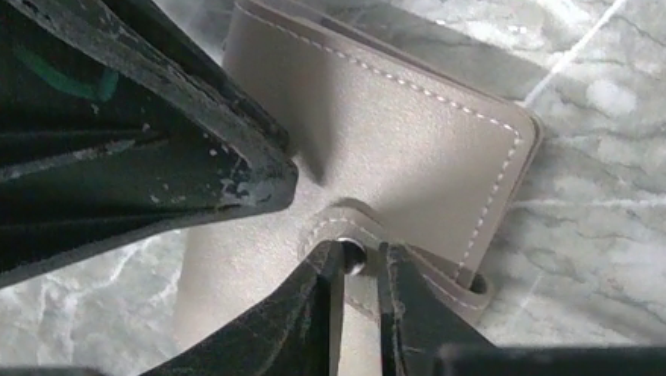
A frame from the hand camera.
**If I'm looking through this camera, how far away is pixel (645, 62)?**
12.8 centimetres

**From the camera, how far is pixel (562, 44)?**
13.4 centimetres

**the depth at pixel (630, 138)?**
13.4 centimetres

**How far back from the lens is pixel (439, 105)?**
13.8 centimetres

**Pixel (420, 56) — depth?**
15.0 centimetres

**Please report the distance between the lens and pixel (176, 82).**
11.5 centimetres

